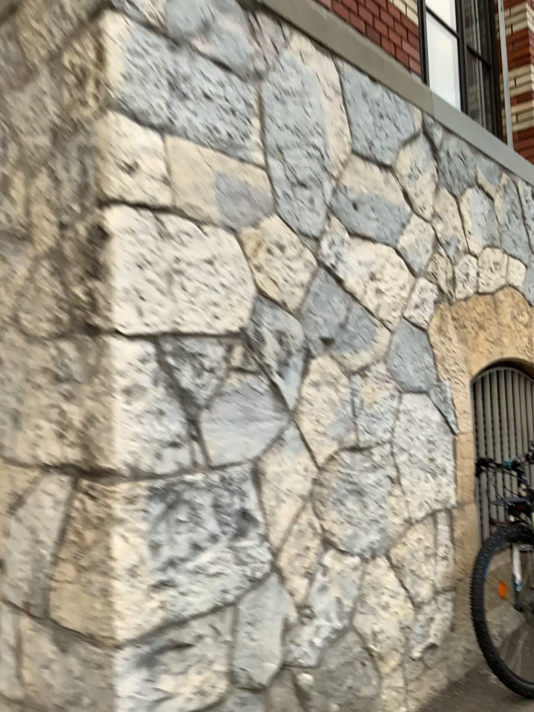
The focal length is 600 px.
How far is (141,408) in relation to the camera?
63.9 inches

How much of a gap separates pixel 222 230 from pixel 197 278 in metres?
0.21

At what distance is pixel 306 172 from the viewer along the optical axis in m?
2.24

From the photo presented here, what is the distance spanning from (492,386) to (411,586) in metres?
1.33

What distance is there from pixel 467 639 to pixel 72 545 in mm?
2169

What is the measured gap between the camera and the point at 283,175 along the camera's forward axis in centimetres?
215

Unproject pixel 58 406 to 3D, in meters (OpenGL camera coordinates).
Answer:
(-0.60, -0.17, -1.73)

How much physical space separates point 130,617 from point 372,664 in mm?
1222

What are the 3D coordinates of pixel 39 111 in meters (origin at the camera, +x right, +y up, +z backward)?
(-0.74, 0.77, -1.94)

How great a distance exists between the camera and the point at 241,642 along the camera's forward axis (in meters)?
1.83

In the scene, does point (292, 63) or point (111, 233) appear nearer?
point (111, 233)

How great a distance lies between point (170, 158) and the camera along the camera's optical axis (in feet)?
5.76

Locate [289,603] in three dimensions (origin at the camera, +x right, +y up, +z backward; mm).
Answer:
(78, -855, -1994)

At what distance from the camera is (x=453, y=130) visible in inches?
126

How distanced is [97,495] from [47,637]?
1.64 feet

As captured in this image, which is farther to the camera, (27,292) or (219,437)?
(27,292)

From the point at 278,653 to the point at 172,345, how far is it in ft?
3.51

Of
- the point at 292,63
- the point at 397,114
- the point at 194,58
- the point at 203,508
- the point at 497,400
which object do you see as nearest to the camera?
the point at 203,508

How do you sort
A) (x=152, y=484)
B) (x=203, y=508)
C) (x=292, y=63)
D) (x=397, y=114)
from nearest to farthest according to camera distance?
(x=152, y=484), (x=203, y=508), (x=292, y=63), (x=397, y=114)

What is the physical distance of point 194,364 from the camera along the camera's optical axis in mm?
1771

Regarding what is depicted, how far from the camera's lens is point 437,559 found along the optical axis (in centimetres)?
271

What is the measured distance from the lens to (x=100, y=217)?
64.0 inches

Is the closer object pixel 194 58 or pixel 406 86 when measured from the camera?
pixel 194 58
